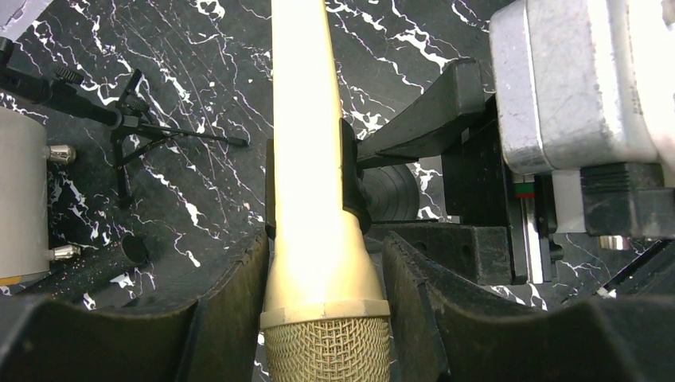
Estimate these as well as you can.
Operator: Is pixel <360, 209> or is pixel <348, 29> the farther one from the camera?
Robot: pixel <348, 29>
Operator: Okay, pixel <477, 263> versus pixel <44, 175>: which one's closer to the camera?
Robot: pixel <477, 263>
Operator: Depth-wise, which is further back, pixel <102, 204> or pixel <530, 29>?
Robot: pixel <102, 204>
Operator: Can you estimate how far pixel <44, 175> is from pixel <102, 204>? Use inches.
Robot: 2.6
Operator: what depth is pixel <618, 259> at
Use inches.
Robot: 13.0
